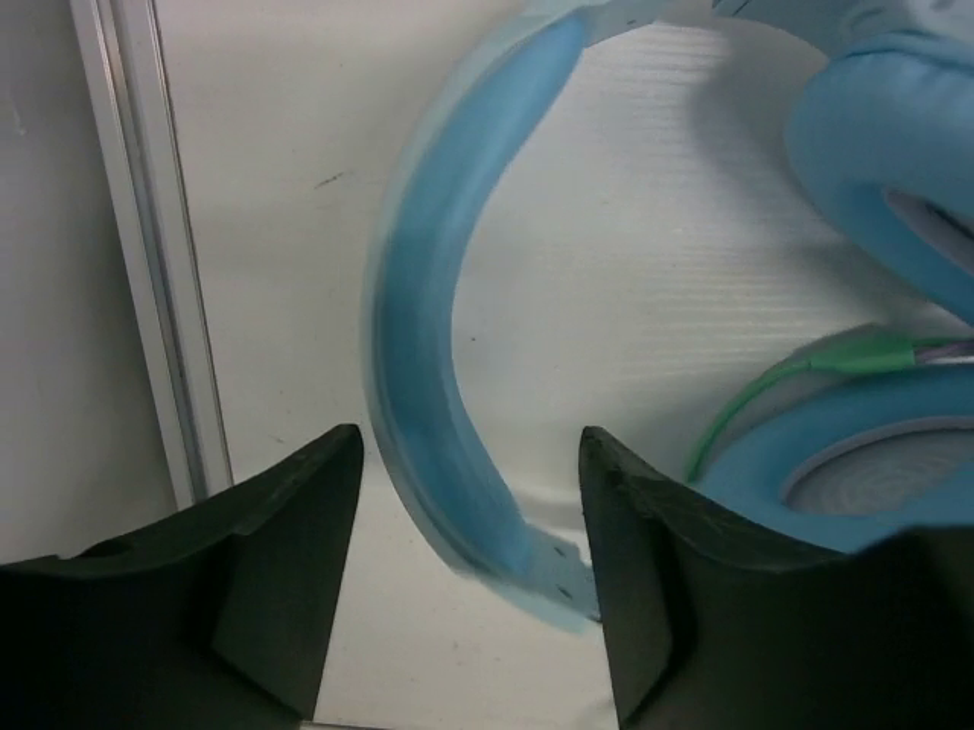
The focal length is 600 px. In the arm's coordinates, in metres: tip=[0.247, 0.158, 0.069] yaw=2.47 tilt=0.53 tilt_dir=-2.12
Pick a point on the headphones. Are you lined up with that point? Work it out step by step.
Headphones: at (880, 130)
Spot straight below the gripper: (490, 348)
Gap right in the image ~ 0.102 m
Gap up in the image ~ 0.072 m
Image right, in the arm's axes = (cos(yaw), sin(yaw)) = (cos(2.47), sin(2.47)) = (-0.783, 0.622)
Image up, in the arm's axes = (-sin(yaw), cos(yaw)) = (-0.622, -0.783)
Move = gap right * image right + gap up * image up = 0.102 * (-0.783, 0.622) + 0.072 * (-0.622, -0.783) = (-0.125, 0.007) m
Goal = tip + move = (0.247, 0.158) + (-0.125, 0.007) = (0.122, 0.165) m
Distance to move = sqrt((-0.125)**2 + 0.007**2) = 0.125 m
Lined up (within 0.02 m)? 0.125 >= 0.02, so no
